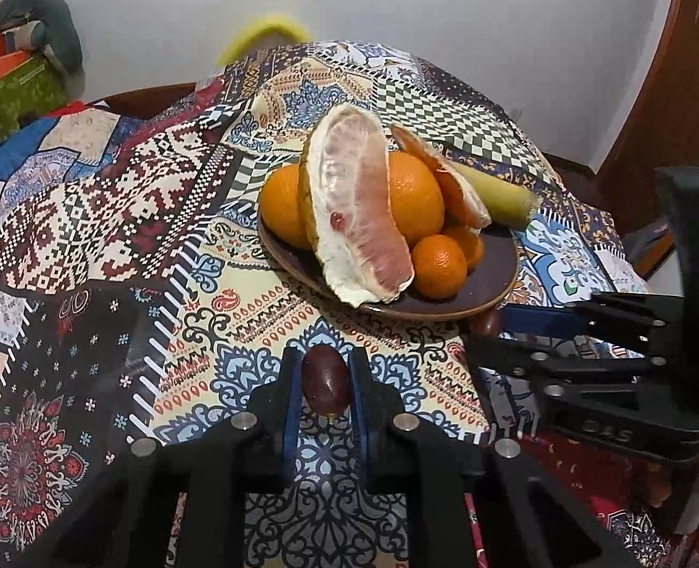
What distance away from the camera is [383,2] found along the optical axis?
3.193ft

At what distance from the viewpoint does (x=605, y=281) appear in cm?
26.9

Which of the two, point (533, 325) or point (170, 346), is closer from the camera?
point (170, 346)

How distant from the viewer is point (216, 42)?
3.282ft

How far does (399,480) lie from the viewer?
0.067 m

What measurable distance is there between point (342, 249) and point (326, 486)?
4.41 inches

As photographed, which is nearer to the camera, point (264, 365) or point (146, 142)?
point (264, 365)

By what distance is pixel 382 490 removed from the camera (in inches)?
2.68

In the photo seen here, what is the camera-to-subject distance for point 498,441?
0.069 meters

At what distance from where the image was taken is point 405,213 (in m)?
0.189

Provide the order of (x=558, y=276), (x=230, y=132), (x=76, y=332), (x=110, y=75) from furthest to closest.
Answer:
(x=110, y=75), (x=230, y=132), (x=558, y=276), (x=76, y=332)

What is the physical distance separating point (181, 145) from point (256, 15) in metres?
1.159

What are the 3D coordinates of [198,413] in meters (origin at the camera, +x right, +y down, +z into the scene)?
(-0.067, 0.059, 0.131)

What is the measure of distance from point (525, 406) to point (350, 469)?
107mm

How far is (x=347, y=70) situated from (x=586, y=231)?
1.342 ft

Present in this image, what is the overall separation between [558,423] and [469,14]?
5.220 ft

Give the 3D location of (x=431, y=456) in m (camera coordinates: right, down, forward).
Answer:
(0.020, 0.040, 0.068)

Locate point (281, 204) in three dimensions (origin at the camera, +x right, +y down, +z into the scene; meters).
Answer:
(-0.039, -0.046, 0.187)

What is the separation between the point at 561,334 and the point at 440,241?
0.095m

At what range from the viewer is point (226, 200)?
0.243 m

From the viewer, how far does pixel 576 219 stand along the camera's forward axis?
1.085 feet

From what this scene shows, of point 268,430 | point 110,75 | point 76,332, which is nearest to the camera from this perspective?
point 268,430

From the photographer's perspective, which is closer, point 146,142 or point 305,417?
point 305,417
